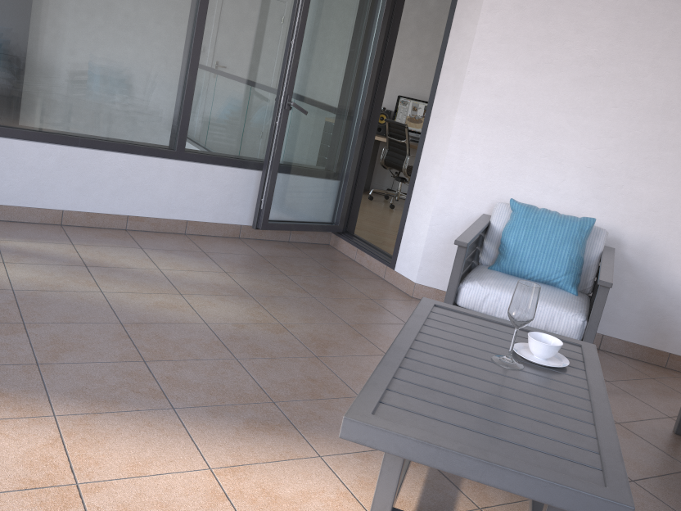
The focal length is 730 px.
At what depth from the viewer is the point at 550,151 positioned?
4296 mm

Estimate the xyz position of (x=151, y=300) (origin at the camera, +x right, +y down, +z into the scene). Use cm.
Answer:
(-94, 23, 366)

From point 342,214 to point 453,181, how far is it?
1.18 m

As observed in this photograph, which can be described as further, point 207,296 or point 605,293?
point 207,296

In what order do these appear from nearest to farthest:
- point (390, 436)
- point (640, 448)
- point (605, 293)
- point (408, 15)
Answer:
point (390, 436) < point (640, 448) < point (605, 293) < point (408, 15)

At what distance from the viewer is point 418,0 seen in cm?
900

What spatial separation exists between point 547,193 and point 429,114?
3.00 ft

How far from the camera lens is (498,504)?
246 cm

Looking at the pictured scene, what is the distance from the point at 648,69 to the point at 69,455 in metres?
3.57

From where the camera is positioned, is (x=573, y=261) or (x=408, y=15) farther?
(x=408, y=15)

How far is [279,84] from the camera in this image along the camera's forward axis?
189 inches

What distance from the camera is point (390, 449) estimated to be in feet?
5.84

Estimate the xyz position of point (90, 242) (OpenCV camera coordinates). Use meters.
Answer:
(-1.49, -0.08, 4.39)

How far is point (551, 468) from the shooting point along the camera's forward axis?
1.77 meters

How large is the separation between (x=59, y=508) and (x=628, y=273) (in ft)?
11.3

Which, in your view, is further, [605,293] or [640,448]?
[605,293]

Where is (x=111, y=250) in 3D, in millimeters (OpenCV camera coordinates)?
(-1343, -27, 4323)

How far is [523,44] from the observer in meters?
4.23

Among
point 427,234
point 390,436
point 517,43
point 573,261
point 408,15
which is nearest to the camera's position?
point 390,436

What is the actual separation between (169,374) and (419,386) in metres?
1.22

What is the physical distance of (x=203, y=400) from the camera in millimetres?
2754

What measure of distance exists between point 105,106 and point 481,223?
2.44 meters

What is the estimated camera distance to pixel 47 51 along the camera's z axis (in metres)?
4.34
